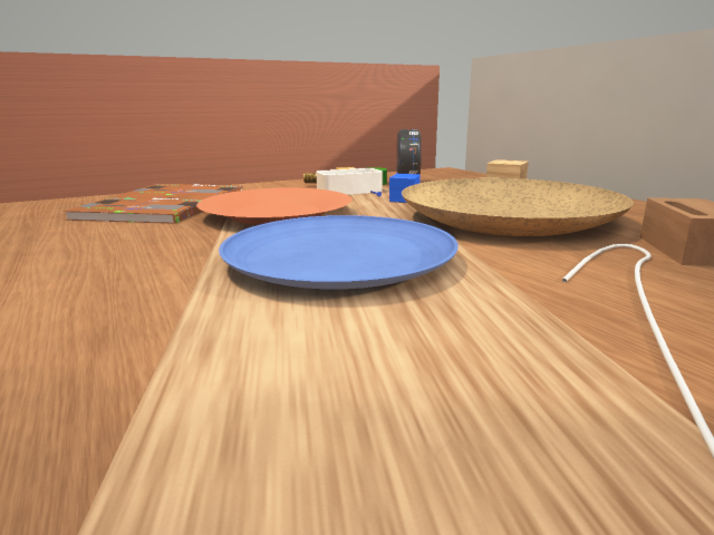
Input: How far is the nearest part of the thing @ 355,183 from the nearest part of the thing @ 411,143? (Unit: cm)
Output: 3.7 cm
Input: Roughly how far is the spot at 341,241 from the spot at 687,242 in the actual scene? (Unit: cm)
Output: 28.2 cm
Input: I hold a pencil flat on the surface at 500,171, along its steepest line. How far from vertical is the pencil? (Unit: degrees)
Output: 0 degrees
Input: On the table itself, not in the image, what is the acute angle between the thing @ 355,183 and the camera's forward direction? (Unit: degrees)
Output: 69 degrees
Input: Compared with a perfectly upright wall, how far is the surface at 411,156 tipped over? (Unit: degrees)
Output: 7 degrees
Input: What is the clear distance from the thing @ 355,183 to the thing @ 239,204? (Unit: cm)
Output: 4.1 cm
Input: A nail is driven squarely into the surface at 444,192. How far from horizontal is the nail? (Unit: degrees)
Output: 56 degrees
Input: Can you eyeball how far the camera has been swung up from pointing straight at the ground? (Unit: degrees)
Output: 71 degrees
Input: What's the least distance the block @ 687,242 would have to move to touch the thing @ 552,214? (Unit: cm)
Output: 1.3 cm
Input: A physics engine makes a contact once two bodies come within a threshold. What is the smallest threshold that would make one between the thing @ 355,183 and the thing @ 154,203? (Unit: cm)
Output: 11.0 cm
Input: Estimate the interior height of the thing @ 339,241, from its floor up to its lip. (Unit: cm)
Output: 1.2 cm
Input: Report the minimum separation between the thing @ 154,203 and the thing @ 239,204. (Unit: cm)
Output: 1.1 cm
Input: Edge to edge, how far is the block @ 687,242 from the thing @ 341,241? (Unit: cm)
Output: 17.8 cm
